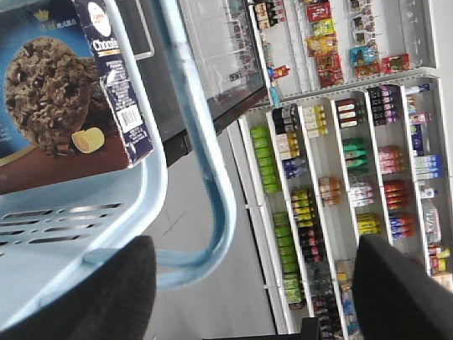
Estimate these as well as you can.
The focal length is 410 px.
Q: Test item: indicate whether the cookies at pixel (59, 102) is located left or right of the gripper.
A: left
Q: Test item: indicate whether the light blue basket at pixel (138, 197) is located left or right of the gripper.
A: left
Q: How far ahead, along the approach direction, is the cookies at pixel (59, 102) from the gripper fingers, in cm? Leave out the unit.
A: 18.0
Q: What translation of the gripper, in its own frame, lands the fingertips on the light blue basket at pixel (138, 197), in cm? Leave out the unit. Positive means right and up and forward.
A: (-8.9, -7.3, 18.7)
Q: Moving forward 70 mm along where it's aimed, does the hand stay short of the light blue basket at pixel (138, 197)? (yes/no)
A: Yes
